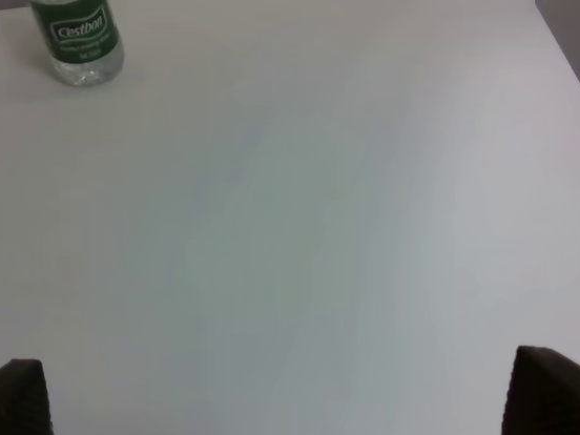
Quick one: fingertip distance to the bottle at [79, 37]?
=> 39.3 cm
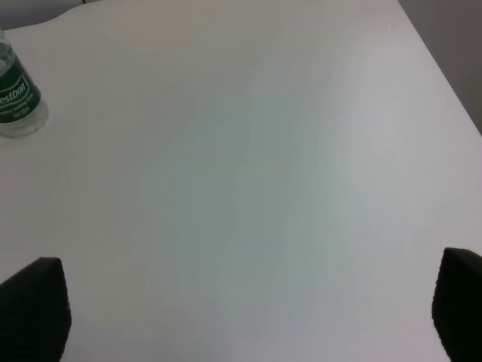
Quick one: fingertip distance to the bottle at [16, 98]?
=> 33.4 cm
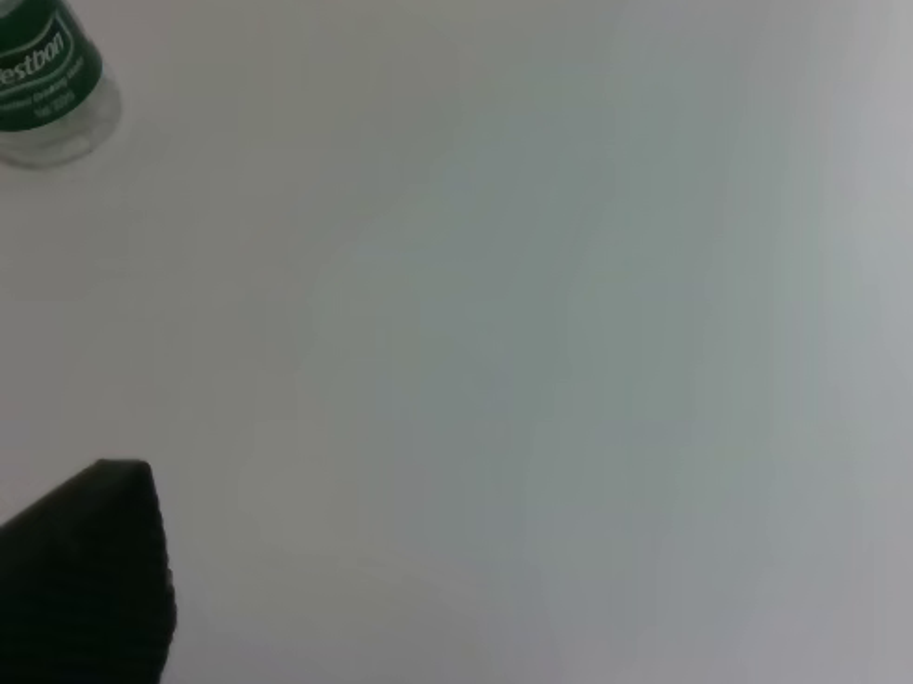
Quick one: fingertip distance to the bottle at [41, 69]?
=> 33.3 cm
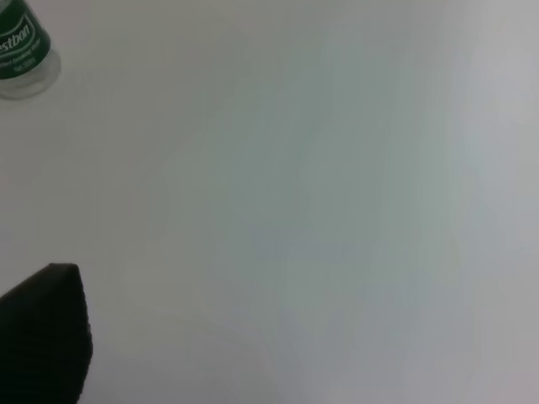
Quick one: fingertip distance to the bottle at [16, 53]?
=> 33.4 cm
